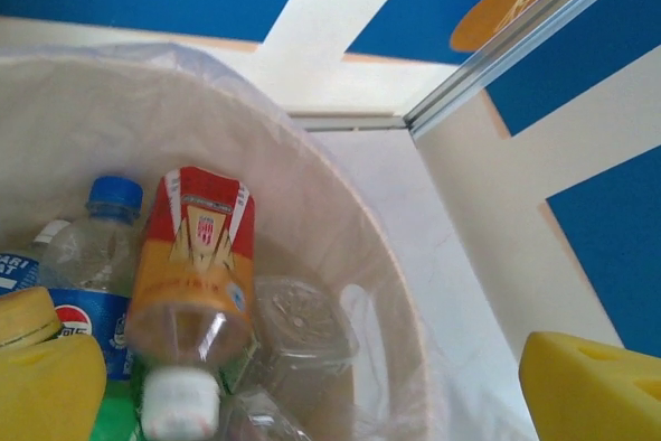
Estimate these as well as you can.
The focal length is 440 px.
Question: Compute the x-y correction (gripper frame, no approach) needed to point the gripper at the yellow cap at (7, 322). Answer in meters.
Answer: left by 0.109 m, down by 0.038 m

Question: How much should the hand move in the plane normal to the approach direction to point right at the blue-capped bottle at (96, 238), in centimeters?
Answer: left by 12.1 cm, down by 6.0 cm

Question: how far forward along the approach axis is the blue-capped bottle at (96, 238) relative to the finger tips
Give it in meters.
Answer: 0.144 m

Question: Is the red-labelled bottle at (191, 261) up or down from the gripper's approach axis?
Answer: down

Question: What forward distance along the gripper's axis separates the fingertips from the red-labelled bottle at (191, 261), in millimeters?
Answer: 110 mm

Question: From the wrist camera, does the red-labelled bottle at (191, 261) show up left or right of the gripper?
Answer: left

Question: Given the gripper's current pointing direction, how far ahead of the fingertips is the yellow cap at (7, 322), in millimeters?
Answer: 51 mm

